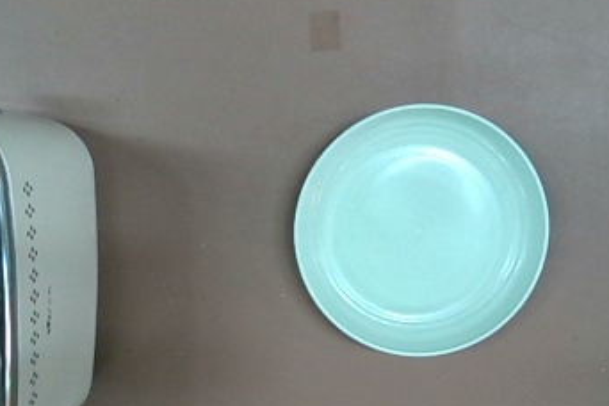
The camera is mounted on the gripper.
The pale mint-green plate measures 19.9 centimetres across.
The nearer to the camera, of the toaster and the pale mint-green plate, is the toaster.
The distance from the pale mint-green plate at (419, 232) to the toaster at (47, 280) is 28.3 centimetres.
